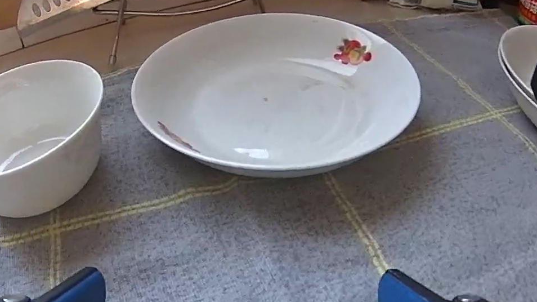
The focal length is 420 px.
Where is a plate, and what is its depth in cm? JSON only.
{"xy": [273, 94], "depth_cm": 28.1}
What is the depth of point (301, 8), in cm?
40.6
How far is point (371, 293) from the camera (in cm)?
17.5
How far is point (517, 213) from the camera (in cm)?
19.8
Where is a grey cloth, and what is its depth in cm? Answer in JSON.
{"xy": [236, 280], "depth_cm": 18.6}
